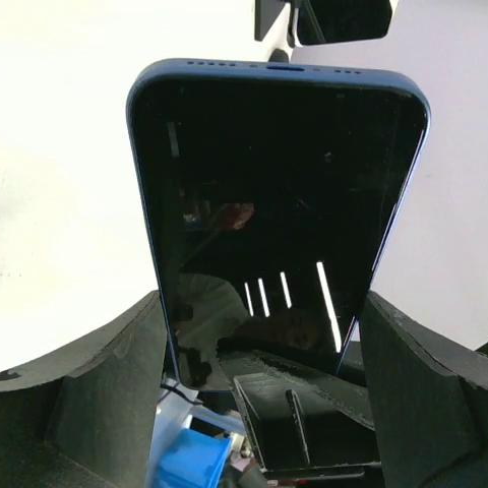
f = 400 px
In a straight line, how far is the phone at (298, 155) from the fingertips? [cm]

The gap is 6 cm.

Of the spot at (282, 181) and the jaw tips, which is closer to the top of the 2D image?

The spot at (282, 181) is nearer the top of the 2D image than the jaw tips.

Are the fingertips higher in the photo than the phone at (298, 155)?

No.

